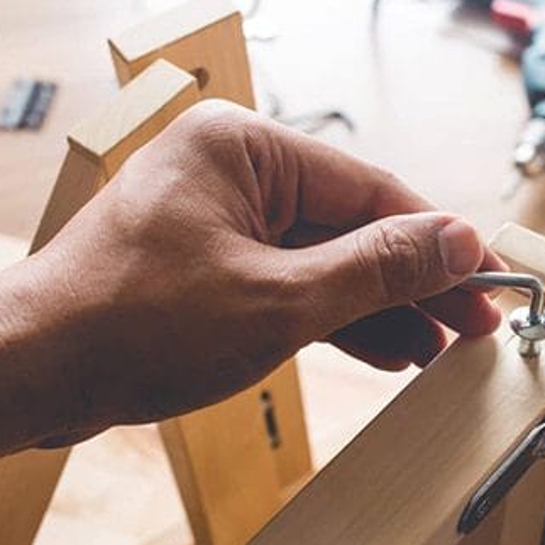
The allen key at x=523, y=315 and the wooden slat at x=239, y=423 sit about 26.3 cm from each other.
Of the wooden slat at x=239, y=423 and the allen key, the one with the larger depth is the wooden slat.
